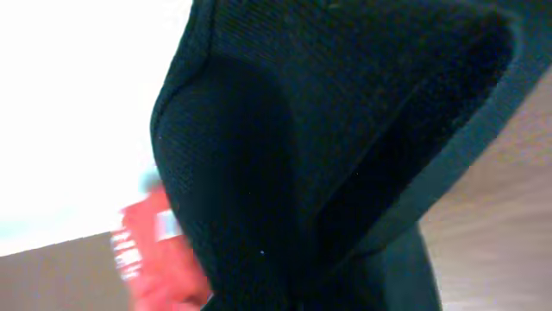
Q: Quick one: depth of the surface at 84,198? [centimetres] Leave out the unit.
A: 52.6
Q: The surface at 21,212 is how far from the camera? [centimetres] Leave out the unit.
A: 47.7
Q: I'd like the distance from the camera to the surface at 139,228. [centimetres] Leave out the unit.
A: 38.9
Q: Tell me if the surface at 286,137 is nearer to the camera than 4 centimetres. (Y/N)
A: N.
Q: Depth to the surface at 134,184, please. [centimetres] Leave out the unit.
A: 55.8
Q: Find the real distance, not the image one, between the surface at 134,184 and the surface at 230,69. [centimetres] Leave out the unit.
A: 53.8
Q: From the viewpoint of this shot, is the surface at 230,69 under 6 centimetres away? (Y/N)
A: N.
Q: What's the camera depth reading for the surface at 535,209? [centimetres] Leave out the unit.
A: 19.6
